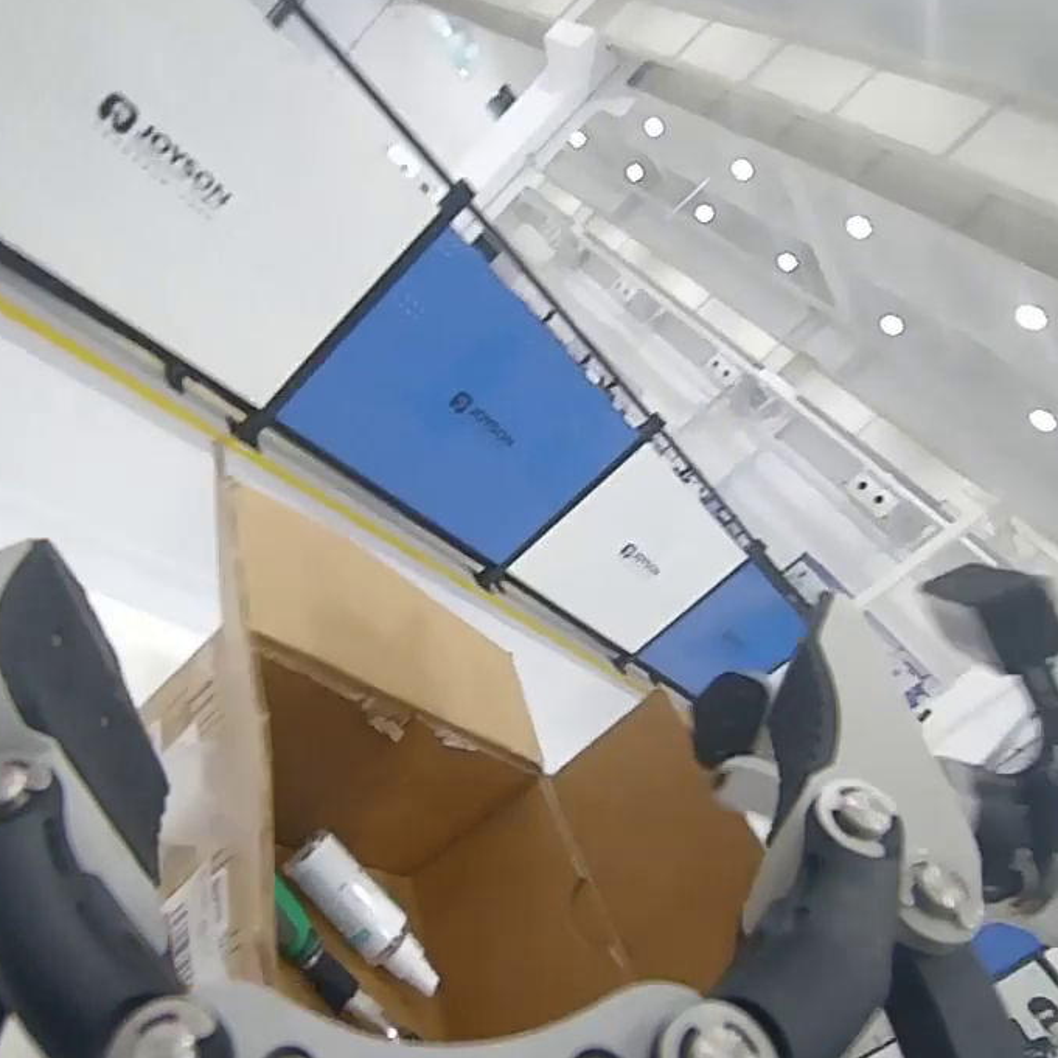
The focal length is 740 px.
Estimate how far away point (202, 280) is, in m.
2.32
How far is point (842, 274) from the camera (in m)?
6.72
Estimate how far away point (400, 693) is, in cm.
49.2
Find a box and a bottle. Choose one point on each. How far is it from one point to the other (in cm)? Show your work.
Box: pixel (390, 740), depth ≈ 49.8 cm
Bottle: pixel (364, 906), depth ≈ 51.0 cm
Offset across the image ≈ 12.1 cm
Depth offset = 51.0 − 49.8 = 1.2 cm
Distance = √(offset across the image² + depth offset²) = √(12.1² + 1.2²) = 12.2 cm
